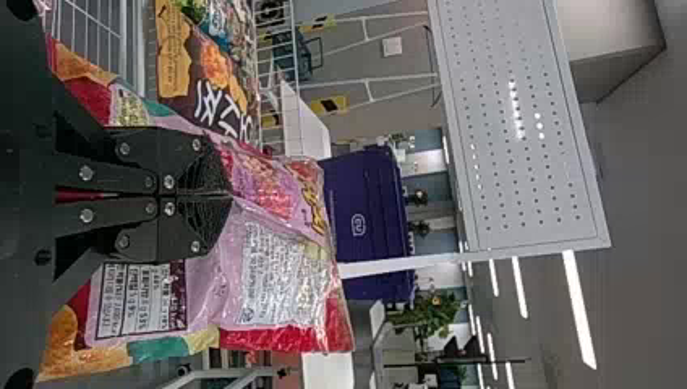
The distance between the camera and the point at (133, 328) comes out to 18 centimetres.
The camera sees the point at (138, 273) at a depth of 18 centimetres.
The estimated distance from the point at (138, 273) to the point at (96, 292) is 2 centimetres.
